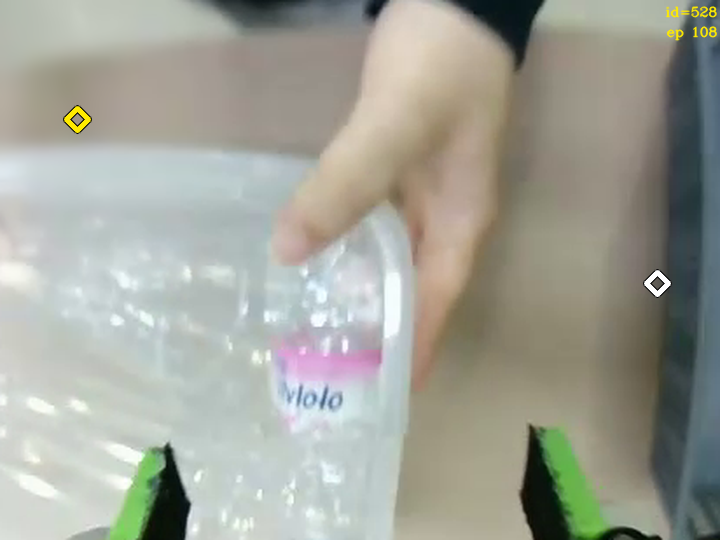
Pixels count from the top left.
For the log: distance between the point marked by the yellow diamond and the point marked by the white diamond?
45 centimeters

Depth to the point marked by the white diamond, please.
37 centimeters

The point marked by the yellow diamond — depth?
48 centimeters

